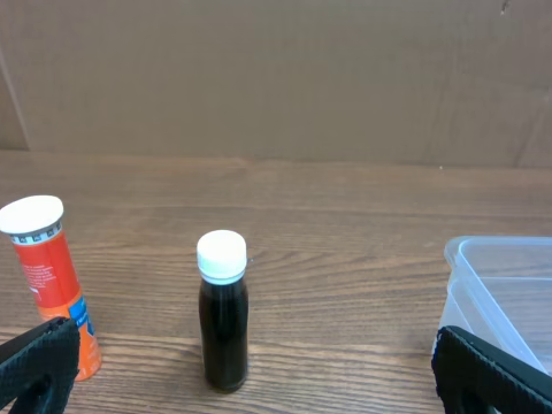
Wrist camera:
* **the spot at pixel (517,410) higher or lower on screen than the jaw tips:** Lower.
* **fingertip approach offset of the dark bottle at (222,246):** 118 mm.
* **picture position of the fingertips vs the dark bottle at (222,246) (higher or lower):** Lower.
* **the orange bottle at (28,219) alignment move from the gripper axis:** 124 mm to the left / 23 mm down.
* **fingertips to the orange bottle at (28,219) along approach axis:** 109 mm.
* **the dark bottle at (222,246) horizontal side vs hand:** Left.
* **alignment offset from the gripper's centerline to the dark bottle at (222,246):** 19 mm to the left / 46 mm down.
